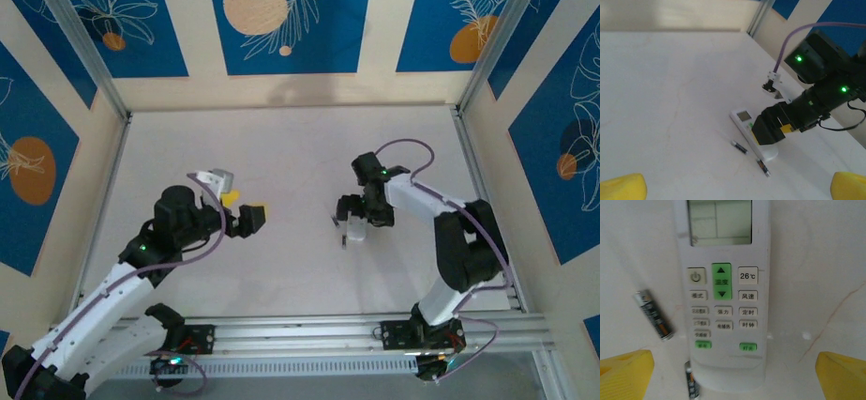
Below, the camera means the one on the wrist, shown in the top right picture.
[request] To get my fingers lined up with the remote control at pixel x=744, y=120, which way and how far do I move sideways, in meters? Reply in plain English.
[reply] The off-center distance of the remote control at pixel x=744, y=120 from the gripper centerline is 0.020 m to the right.
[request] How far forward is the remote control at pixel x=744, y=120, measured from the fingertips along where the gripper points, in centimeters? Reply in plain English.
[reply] Depth-wise, along the approach, the remote control at pixel x=744, y=120 lies in front of the fingers by 33.5 cm.
